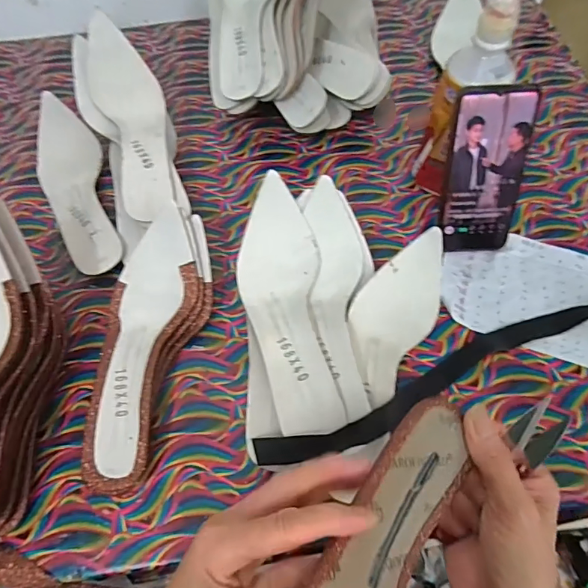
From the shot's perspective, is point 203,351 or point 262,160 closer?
point 203,351

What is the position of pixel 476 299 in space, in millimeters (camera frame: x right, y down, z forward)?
(190, 6, 462)

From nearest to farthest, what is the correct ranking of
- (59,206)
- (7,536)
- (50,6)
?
(7,536), (59,206), (50,6)

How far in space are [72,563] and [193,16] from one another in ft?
2.549

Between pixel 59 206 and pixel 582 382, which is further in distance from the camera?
pixel 59 206

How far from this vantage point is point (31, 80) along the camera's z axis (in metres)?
0.679

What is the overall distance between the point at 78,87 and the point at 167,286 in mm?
291

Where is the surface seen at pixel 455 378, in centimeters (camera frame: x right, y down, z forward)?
(15.4, 8.1, 42.3)

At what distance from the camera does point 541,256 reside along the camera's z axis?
0.484m

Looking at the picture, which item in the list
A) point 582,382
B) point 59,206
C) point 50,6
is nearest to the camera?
point 582,382

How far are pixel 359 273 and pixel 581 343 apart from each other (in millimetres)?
228

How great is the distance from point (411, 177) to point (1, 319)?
17.72 inches

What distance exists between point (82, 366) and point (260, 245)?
0.694 ft

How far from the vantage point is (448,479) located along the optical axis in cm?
27.3

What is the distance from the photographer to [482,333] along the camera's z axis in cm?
44.3

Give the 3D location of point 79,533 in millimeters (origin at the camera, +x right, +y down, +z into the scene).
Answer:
(-176, 196, 364)

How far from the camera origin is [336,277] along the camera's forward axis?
43.4cm

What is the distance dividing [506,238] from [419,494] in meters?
0.332

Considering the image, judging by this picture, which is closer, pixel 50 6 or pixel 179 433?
pixel 179 433

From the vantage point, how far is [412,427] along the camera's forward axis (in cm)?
27.5

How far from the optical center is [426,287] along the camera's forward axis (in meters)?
0.433

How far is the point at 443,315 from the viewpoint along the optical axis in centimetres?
44.6

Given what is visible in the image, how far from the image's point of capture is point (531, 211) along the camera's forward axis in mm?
518
